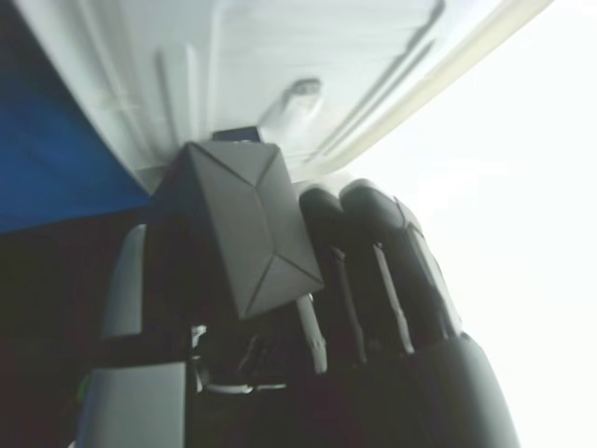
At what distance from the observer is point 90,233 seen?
38.3 cm

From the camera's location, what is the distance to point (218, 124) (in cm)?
23.4

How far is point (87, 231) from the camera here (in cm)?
38.2
